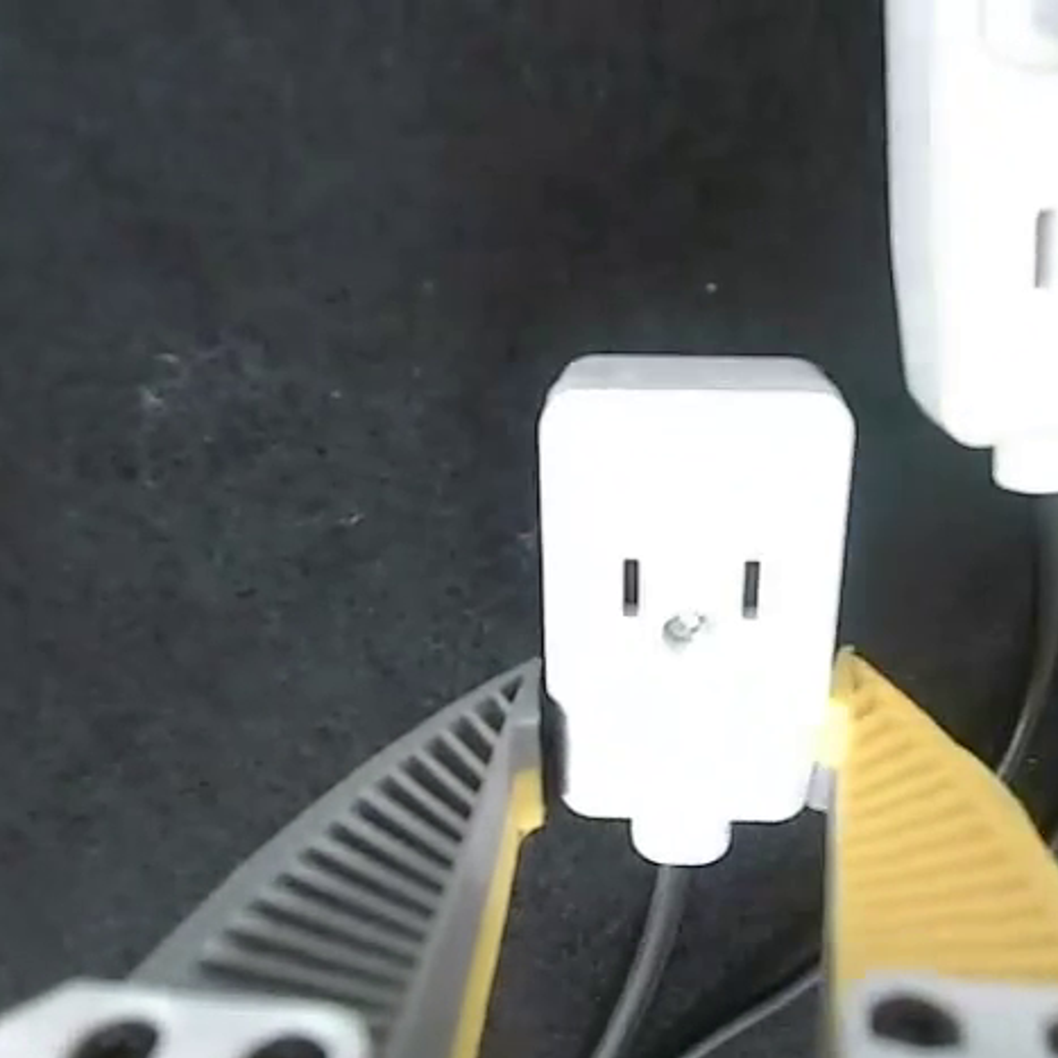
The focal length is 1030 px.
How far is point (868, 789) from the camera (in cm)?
10.1
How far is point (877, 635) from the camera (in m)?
0.12
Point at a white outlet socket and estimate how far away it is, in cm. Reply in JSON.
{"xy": [696, 594], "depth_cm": 9.9}
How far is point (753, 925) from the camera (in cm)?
13.5
